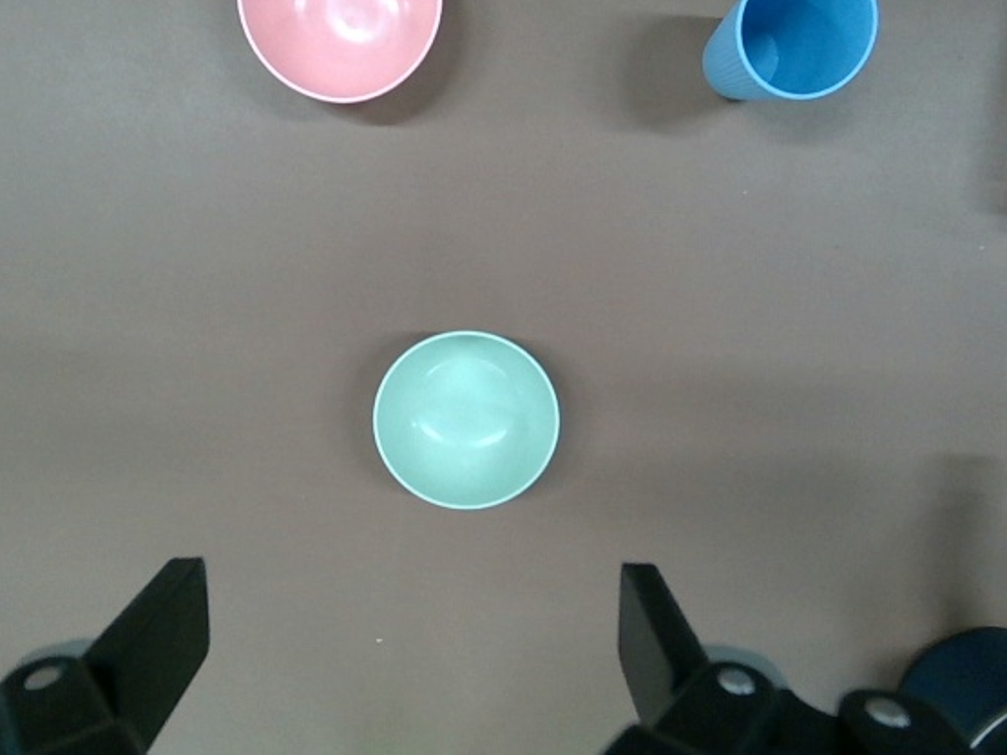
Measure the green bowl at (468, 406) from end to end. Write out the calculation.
Real size ≈ 13.7 cm
Endpoints: (374, 420), (558, 420)
Apparent size = 558 - 374 = 184 px
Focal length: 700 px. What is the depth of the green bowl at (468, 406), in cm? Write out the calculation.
Distance = focal length · real size / apparent size = 700 · 13.7 / 184 = 52.1 cm
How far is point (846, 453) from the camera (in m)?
0.551
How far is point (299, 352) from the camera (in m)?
0.550
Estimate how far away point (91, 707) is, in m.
0.101
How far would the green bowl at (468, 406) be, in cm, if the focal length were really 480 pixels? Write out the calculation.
Distance = focal length · real size / apparent size = 480 · 13.7 / 184 = 35.7 cm
